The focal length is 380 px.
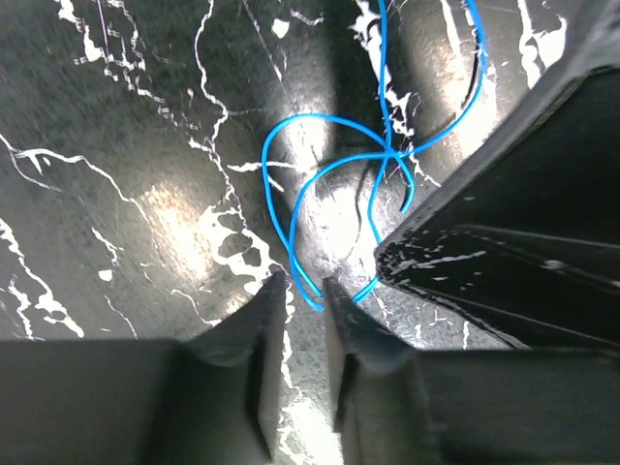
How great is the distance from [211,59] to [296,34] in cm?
3.7

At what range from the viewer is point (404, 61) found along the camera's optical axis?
0.17m

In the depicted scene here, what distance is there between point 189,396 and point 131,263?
0.16m

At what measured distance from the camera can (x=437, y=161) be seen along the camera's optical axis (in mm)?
181

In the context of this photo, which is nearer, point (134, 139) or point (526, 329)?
point (526, 329)

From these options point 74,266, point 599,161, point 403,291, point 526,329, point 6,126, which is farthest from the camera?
point 74,266

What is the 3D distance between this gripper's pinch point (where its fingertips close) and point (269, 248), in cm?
4.1

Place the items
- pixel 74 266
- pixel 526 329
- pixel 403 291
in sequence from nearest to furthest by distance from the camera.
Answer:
pixel 526 329 → pixel 403 291 → pixel 74 266

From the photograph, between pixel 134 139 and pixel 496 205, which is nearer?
pixel 496 205

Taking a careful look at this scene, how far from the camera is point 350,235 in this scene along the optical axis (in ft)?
0.61

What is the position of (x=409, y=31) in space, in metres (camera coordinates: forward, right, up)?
(0.162, 0.042, 0.089)

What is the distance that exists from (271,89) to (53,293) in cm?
13.9

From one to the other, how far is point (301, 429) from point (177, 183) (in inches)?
6.13

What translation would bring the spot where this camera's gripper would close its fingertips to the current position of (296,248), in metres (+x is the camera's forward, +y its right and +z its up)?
(0.036, -0.005, 0.013)

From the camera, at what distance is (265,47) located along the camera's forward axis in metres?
0.16

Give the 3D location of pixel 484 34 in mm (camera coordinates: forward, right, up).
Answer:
(166, 77, 90)

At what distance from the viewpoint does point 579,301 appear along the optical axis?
0.07 metres

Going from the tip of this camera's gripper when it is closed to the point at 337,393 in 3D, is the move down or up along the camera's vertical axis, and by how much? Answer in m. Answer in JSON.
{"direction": "down", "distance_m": 0.021}

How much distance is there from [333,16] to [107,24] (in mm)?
91

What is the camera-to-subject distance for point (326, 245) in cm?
18.7

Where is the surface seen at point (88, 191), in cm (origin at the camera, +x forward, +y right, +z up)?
(16.5, -9.8, 2.0)

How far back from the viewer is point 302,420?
0.22m

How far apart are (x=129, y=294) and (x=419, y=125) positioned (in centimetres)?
16.0

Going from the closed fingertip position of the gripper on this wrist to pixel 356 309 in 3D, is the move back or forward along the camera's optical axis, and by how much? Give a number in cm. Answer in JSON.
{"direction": "back", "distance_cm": 4.5}

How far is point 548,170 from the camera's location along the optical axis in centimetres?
6.9

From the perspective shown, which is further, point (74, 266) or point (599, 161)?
point (74, 266)

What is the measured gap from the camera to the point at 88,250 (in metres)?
0.17
